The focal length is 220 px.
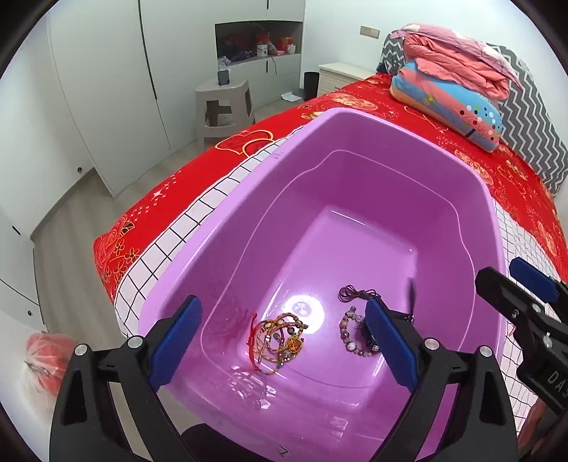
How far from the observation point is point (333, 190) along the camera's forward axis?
0.358 meters

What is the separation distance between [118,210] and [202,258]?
136.4cm

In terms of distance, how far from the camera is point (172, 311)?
4.58 inches

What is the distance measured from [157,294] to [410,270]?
1.197 ft

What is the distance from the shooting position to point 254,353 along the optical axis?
25.5cm

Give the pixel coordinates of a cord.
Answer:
(353,293)

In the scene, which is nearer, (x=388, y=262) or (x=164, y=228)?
(x=388, y=262)

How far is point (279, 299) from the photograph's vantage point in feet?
0.976

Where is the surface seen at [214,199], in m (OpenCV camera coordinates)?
(-0.133, -0.073, 0.396)

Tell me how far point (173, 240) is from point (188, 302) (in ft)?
0.947

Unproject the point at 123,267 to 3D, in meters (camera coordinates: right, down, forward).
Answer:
(-0.295, 0.055, 0.317)

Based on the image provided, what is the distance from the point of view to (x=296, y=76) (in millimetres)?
1810

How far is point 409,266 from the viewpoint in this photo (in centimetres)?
33.2

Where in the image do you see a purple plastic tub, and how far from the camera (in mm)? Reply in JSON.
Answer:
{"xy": [220, 227], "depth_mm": 142}

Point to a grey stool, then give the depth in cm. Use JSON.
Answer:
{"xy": [224, 107], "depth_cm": 120.1}

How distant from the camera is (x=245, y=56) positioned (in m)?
1.359

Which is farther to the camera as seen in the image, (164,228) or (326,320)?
(164,228)

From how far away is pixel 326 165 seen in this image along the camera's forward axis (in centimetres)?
29.9

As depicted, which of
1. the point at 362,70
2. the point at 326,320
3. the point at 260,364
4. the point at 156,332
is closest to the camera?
the point at 156,332

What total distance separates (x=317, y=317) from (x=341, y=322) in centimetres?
3.4
